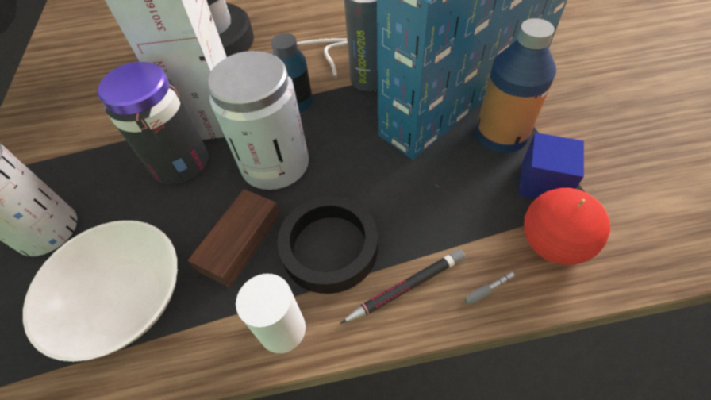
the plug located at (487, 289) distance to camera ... 15.5 inches
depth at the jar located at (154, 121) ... 16.3 inches
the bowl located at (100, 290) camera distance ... 16.5 inches
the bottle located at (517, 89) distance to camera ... 16.6 inches
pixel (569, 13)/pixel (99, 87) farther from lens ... pixel (569, 13)
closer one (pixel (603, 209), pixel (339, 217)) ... pixel (603, 209)
